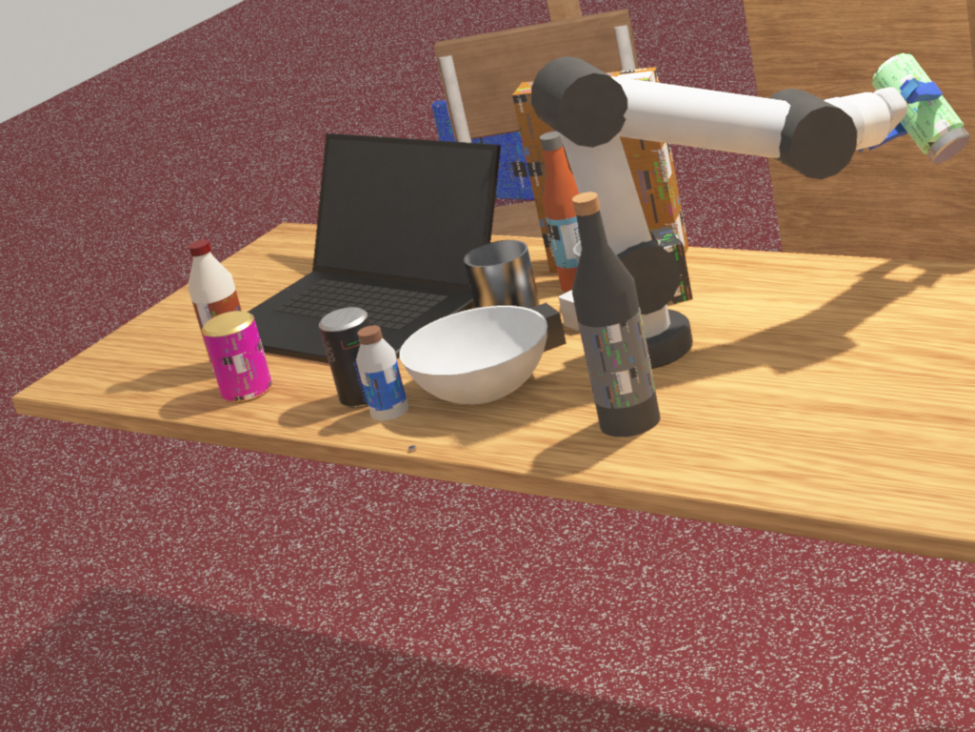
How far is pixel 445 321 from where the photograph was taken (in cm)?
258.4

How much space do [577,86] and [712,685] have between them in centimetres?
131.8

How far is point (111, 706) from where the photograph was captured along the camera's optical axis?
3.591 metres

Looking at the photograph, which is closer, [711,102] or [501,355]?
[711,102]

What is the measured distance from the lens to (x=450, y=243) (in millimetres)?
2835

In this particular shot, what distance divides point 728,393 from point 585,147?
0.353 m

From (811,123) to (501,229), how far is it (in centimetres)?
180.5

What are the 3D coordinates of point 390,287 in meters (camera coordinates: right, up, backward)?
(-0.146, 0.119, -2.890)

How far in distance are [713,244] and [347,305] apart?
2.271m

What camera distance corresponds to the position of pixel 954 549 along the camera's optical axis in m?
1.984

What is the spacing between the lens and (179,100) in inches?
289.19

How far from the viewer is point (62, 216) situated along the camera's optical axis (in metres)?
6.348

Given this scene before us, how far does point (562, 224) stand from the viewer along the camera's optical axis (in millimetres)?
2707

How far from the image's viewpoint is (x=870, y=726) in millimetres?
3065

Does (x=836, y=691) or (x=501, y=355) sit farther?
(x=836, y=691)

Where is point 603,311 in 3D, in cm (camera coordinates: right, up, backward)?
(13.7, 6.5, -225.5)

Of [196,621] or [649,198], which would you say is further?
[196,621]
